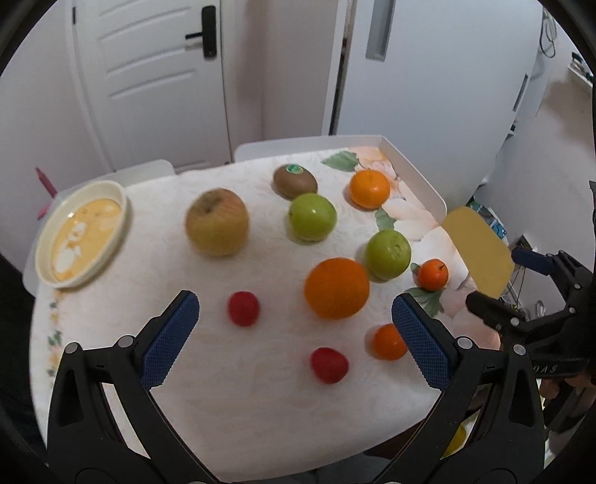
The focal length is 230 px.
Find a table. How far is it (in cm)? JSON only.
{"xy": [124, 316], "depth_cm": 19.4}
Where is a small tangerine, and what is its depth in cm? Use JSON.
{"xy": [432, 274], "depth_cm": 22.6}
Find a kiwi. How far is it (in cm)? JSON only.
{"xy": [295, 181], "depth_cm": 29.9}
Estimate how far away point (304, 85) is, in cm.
46.5
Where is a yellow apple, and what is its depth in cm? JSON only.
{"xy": [217, 223], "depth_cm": 21.5}
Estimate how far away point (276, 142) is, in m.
0.351
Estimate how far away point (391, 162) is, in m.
0.369
